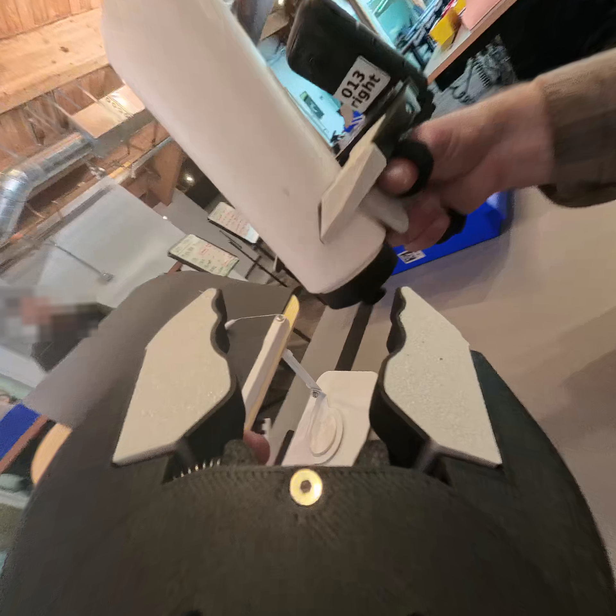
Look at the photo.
[request] How far into the scene is the spot at x=1, y=431, counting from the camera (inches)? Leave out the unit.
[reply] 41.1
[request] How far into the scene is the spot at x=136, y=266, counting from the camera (inches)? Leave out the unit.
[reply] 159.1
[request] How far into the scene is the spot at x=167, y=245, counting from the camera (inches)? Leave out the unit.
[reply] 171.6
[request] How far into the scene is the spot at x=124, y=419, counting from the camera (inches)? Leave out the unit.
[reply] 2.5
